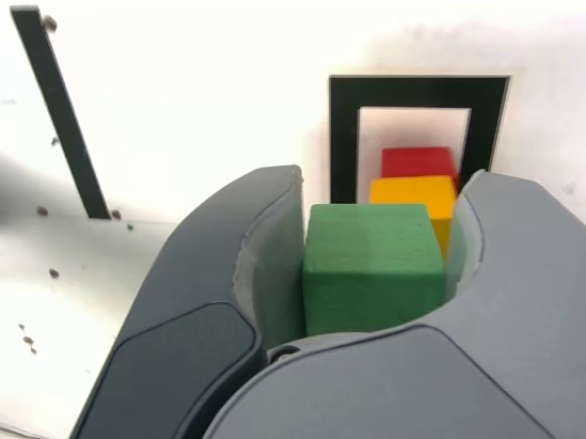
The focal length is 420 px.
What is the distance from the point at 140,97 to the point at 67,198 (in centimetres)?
11.2

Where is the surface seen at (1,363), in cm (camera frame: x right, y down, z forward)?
(-32.3, 16.0, 46.9)

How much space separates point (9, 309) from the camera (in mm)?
412

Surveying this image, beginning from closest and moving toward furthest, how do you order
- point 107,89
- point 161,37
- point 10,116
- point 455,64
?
point 455,64, point 161,37, point 107,89, point 10,116

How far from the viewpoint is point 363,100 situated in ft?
0.782

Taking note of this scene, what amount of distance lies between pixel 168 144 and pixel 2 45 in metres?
0.117

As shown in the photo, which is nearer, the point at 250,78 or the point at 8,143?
the point at 250,78

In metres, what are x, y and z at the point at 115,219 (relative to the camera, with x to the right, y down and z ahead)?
(-0.136, 0.000, 0.323)

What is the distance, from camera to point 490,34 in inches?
8.17

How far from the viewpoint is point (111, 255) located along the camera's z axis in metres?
0.345

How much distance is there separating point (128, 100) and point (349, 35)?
0.475ft

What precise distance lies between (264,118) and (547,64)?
15.7 centimetres

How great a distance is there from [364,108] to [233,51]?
0.082 metres

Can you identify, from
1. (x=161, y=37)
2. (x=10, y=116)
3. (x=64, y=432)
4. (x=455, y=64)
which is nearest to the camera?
(x=455, y=64)

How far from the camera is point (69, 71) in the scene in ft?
0.857

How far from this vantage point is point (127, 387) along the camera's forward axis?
6.6 centimetres

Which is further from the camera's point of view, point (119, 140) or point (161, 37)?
point (119, 140)

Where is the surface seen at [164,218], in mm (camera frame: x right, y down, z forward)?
(-95, -1, 313)

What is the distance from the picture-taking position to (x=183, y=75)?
0.250 metres

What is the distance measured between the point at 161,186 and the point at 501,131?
22.3cm

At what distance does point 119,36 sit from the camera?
24.4cm

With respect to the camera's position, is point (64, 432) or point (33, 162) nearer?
point (33, 162)

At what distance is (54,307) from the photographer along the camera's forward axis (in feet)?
1.300
